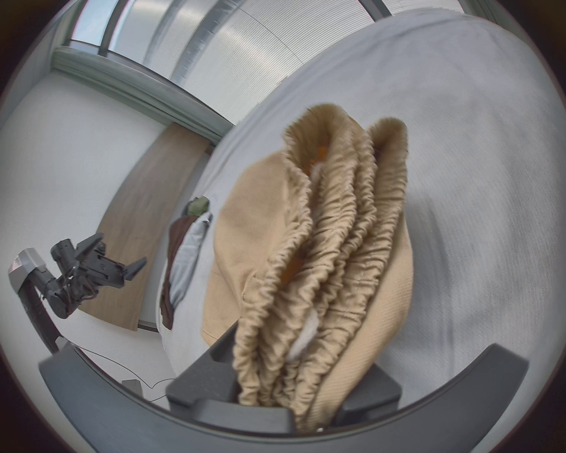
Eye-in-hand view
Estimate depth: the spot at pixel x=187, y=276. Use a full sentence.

In this image, the depth of the spot at pixel x=187, y=276 is roughly 366 mm.

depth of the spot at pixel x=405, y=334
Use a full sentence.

Looking through the camera, the spot at pixel x=405, y=334 is about 60 mm away.

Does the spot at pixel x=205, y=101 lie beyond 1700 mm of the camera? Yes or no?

no

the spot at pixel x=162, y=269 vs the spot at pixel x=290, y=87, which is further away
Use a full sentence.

Between the spot at pixel x=162, y=269 and the spot at pixel x=290, y=87, the one lying at greater depth is the spot at pixel x=162, y=269.

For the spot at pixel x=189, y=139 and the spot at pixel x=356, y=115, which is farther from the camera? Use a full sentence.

Between the spot at pixel x=189, y=139 and the spot at pixel x=356, y=115, the greater distance from the camera belongs to the spot at pixel x=189, y=139.

